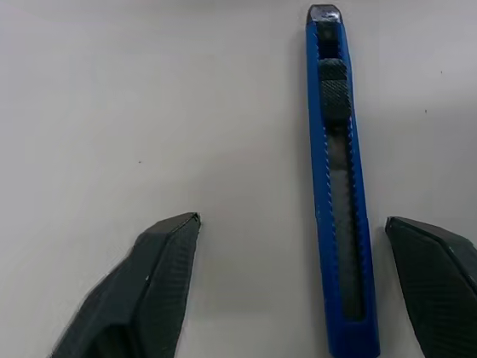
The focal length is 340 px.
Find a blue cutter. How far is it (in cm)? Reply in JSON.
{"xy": [339, 191], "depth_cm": 9.7}
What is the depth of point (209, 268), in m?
0.10
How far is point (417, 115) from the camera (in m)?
0.11
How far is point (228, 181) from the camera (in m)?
0.10
